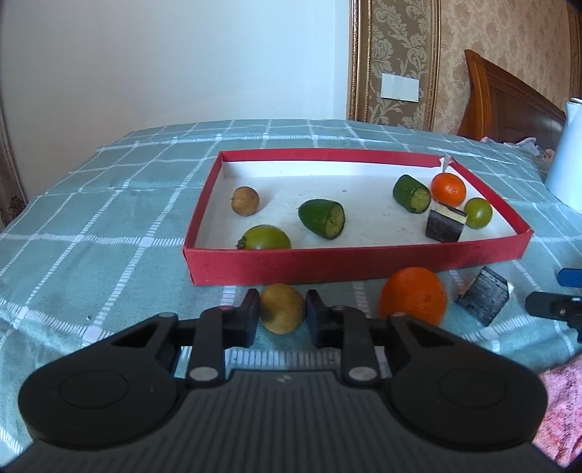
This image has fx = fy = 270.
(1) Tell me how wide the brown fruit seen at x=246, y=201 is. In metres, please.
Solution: About 0.026 m, judging by the image.
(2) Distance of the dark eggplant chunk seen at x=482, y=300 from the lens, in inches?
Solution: Its depth is about 5.4 in.
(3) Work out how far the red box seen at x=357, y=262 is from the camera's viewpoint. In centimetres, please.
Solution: The camera is 16.9 cm from the red box seen at x=357, y=262.
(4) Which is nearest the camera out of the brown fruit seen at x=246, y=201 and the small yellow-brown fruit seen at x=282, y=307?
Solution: The small yellow-brown fruit, I think.
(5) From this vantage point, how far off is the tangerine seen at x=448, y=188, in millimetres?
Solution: It's about 260 mm away.
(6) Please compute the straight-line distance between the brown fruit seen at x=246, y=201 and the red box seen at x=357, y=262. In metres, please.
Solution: Around 0.115 m, point to point.
